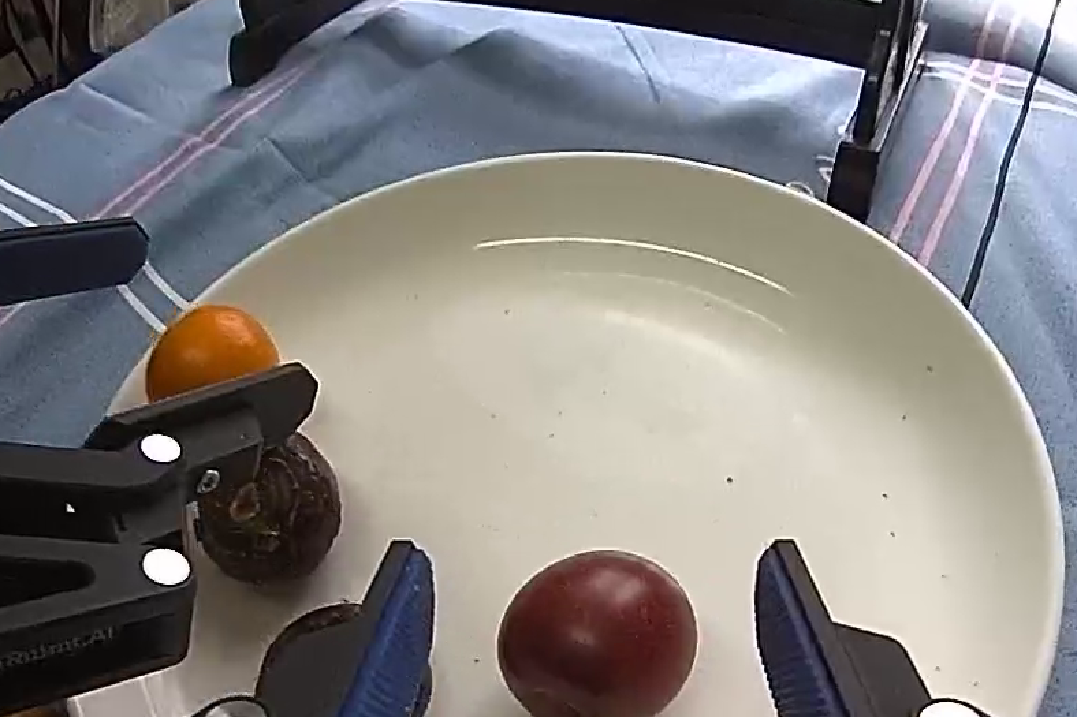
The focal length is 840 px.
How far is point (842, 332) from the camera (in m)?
0.244
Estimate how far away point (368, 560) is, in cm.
21.2
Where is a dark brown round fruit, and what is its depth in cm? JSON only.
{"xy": [603, 637], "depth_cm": 15.4}
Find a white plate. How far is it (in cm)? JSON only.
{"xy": [678, 365], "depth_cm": 25.2}
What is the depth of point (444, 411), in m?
0.246
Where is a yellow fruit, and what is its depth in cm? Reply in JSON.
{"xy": [208, 347], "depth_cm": 20.0}
